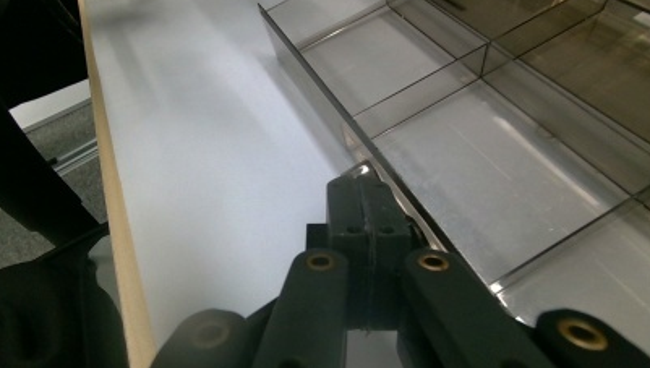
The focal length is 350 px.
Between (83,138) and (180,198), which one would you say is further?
(83,138)

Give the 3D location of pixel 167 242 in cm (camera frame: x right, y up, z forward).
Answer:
(-6.3, -2.3, 14.1)

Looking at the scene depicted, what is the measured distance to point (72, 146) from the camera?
3.691 feet

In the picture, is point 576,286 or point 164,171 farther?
point 164,171

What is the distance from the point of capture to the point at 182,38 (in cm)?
21.8

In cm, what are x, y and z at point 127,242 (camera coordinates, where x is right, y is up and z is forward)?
(-8.5, -2.5, 14.9)

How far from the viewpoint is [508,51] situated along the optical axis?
0.159m

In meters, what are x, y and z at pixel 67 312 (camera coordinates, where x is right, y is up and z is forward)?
(-0.184, -0.091, 0.247)

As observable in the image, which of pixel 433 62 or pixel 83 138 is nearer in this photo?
pixel 433 62

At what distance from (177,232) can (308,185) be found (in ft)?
0.186

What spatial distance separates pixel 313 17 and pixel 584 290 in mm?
183

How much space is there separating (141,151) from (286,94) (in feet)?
0.249

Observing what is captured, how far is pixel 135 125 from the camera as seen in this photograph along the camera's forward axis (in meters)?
0.182

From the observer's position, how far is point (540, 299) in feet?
0.346

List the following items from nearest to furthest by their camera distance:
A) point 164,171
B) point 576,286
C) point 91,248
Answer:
point 576,286 < point 164,171 < point 91,248

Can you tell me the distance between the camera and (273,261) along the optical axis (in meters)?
0.128

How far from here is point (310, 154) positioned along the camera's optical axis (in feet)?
0.493

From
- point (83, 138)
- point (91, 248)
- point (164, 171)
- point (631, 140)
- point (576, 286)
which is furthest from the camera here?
point (83, 138)

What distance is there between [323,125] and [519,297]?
100 mm

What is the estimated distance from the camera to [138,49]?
220 mm

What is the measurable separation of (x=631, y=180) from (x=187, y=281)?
0.524ft

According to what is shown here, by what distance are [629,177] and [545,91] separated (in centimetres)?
4.6

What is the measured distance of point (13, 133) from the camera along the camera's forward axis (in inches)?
14.02
